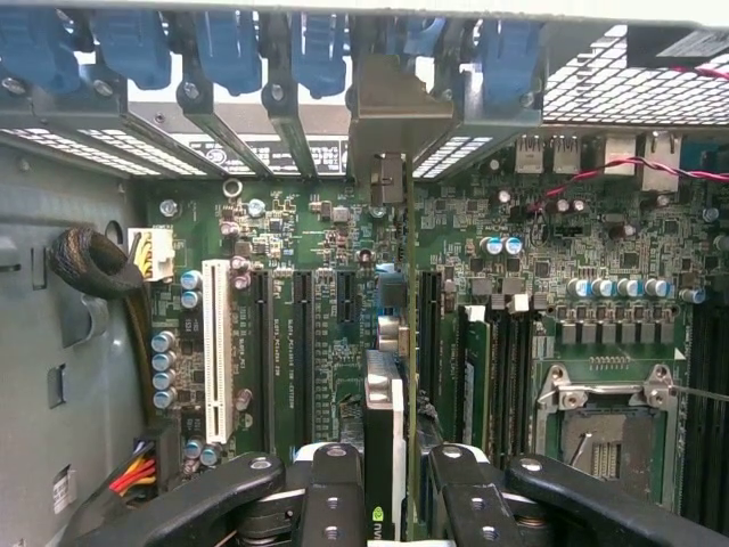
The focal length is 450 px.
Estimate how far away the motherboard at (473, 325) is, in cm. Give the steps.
Real size ≈ 27.4 cm
Edges: (153, 303), (689, 341)
Apparent size = √((689 - 153)² + (341 - 303)²) = 537 px
Depth = focal length · real size / apparent size = 450 · 27.4 / 537 = 23.0 cm
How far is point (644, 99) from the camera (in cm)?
15.4
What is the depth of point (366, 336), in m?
0.22
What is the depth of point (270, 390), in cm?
22.1
